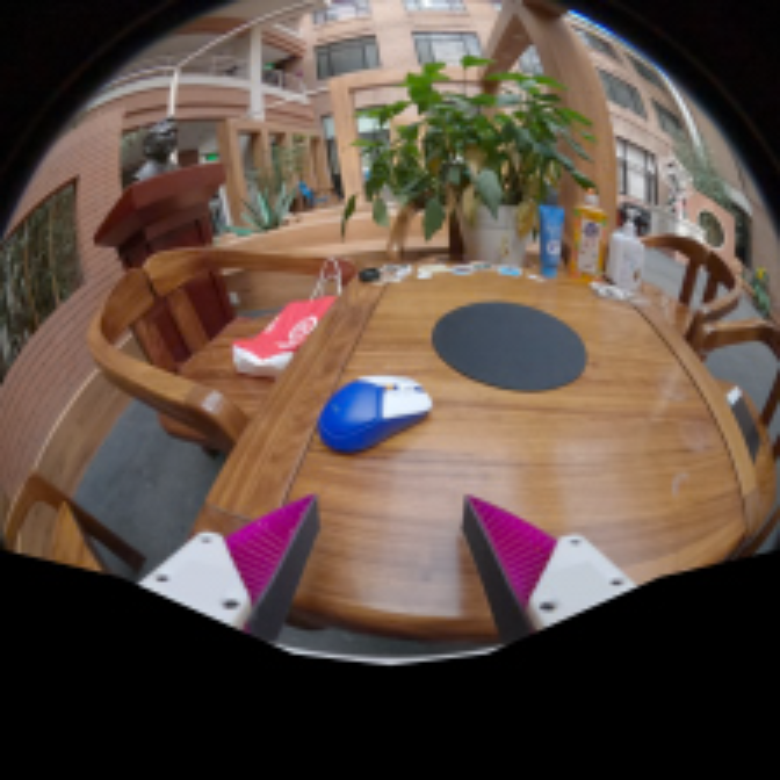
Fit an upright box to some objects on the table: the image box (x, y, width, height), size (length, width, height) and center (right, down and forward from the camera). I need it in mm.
blue and white mouse: [317, 376, 115, 77]; [99, 53, 38]; [-14, 22, 273] mm

